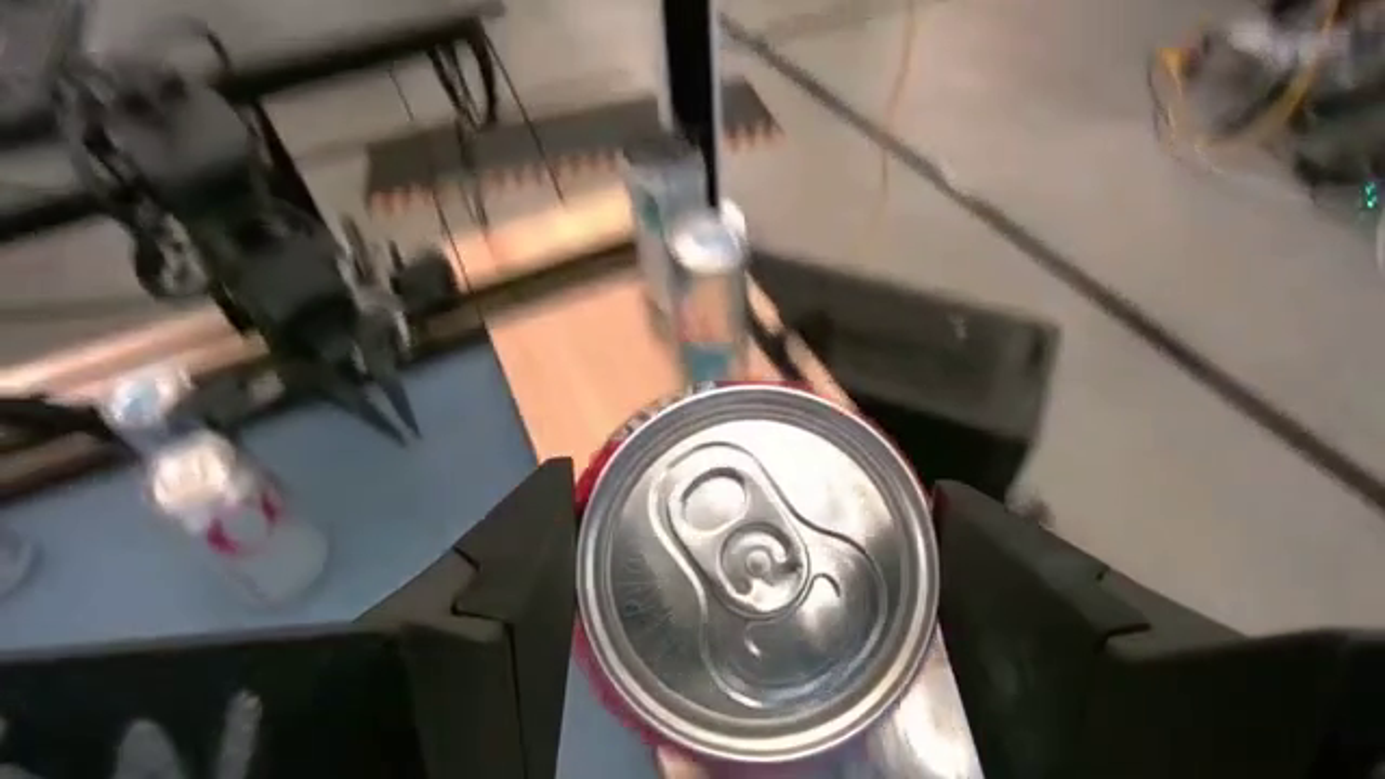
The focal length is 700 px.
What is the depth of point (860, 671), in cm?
9.0
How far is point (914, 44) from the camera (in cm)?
301.8
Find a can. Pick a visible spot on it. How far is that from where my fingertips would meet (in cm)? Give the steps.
Where the fingertips would meet: pixel (769, 512), depth ≈ 10.9 cm
Can: pixel (213, 490), depth ≈ 41.8 cm
Forward = object depth - fingertip depth = 41.8 - 10.9 = 30.9 cm
Right of the fingertips ≈ -30.5 cm
Down from the fingertips ≈ 4.0 cm
Total distance = √(forward² + right² + down²) = √(30.9² + (-30.5)² + 4.0²) = 43.6 cm
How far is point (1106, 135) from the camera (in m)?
2.451
